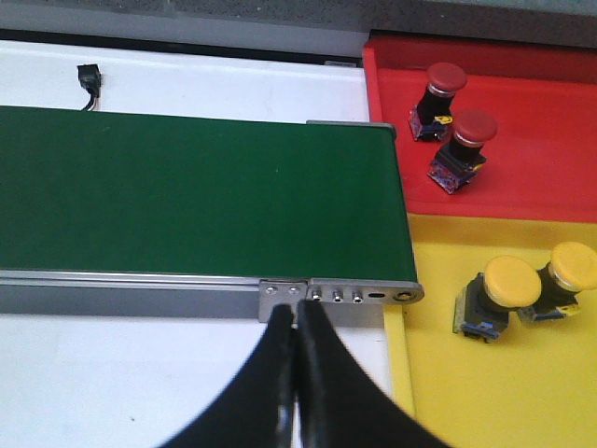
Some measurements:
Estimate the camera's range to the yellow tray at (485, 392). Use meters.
Close to 0.342 meters.
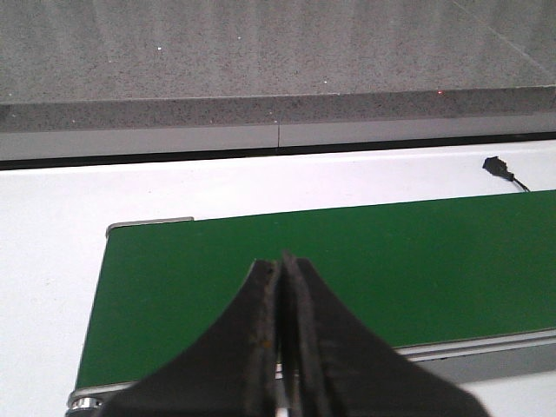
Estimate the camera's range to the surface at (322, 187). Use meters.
Close to 0.553 meters.
